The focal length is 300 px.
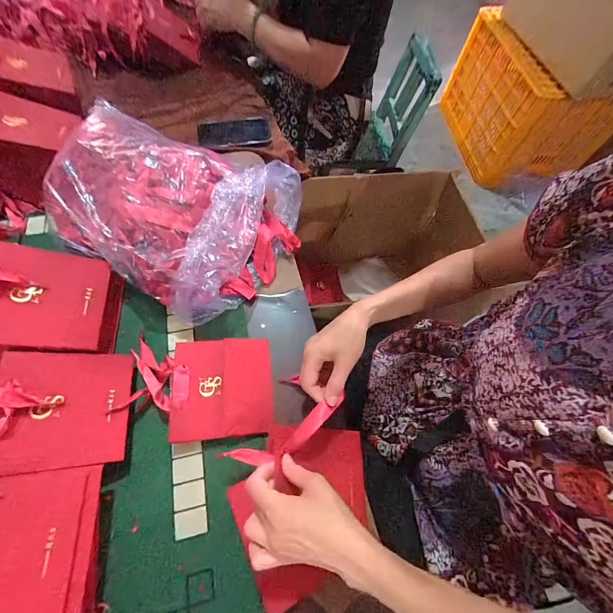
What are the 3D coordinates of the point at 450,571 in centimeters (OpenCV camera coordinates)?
(19.4, 35.6, 40.4)

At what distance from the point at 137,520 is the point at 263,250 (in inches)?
16.27

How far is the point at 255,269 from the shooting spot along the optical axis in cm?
52.6

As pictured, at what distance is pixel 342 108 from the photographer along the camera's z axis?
811 mm

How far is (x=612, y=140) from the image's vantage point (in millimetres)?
1119

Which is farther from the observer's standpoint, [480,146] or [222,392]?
[480,146]

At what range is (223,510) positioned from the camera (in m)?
0.39

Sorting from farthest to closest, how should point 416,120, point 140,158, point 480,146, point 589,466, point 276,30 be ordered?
point 480,146 → point 416,120 → point 276,30 → point 140,158 → point 589,466

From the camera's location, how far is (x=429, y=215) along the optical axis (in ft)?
3.09

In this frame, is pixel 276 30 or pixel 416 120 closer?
pixel 276 30

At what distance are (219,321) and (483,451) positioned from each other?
0.39 meters

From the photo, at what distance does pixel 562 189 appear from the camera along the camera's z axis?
0.953 ft

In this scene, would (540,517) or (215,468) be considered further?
(215,468)

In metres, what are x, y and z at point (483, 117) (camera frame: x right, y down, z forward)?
(0.729, -0.779, 1.238)

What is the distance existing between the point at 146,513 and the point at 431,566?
1.255 feet

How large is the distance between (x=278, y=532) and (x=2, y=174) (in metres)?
0.71

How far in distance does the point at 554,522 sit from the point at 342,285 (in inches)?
34.17

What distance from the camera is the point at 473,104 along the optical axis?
126.7 centimetres

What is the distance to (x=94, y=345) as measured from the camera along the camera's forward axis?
421 millimetres

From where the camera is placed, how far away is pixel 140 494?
38.8cm

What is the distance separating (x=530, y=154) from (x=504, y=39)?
0.42m

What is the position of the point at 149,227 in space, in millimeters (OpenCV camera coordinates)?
(-224, -113, 429)

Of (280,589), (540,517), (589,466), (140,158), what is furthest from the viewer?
(140,158)
